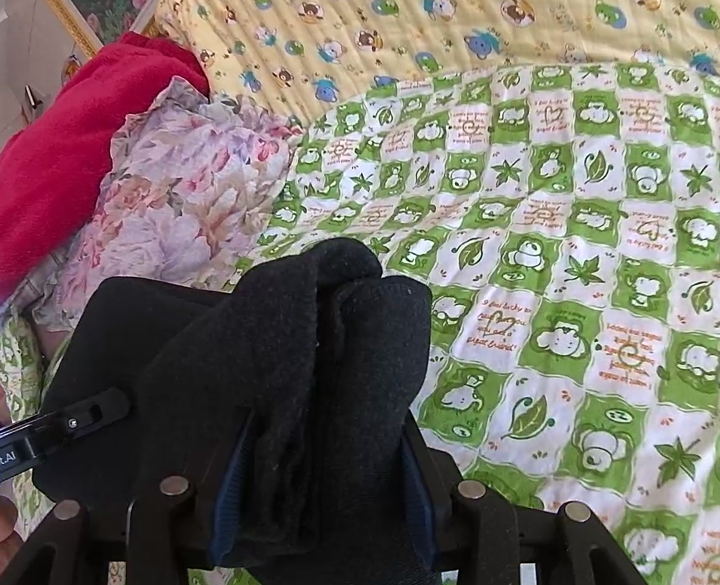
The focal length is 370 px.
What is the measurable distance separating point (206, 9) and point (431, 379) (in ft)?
1.759

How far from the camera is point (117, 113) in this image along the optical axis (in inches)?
16.02

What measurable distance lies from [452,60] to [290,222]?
0.842ft

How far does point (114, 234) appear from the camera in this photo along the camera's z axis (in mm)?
407

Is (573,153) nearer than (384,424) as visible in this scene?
No

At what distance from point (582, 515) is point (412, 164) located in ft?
1.084

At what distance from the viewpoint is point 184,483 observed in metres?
0.073

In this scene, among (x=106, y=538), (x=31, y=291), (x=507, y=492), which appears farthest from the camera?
(x=31, y=291)

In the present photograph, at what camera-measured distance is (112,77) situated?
0.411m

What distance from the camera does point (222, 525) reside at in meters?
0.069

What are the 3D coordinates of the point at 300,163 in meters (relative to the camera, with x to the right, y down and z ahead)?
(-0.071, -0.160, 0.440)

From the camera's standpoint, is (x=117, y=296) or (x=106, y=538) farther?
(x=117, y=296)

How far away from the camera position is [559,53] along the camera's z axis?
258 millimetres

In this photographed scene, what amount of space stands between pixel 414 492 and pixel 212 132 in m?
0.497

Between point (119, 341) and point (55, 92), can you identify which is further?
point (55, 92)

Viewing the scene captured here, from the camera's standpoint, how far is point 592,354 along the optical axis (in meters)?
0.170

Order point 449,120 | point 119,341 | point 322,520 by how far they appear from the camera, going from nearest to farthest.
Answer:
point 322,520 → point 119,341 → point 449,120

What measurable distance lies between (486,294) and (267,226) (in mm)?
281

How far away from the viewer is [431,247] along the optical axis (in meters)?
0.273

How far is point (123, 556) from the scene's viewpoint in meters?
0.056

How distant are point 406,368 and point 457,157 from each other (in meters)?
0.257

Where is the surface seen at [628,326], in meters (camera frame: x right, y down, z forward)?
(0.150, 0.015, 0.168)

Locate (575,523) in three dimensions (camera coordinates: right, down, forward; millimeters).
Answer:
(51, 51, 63)
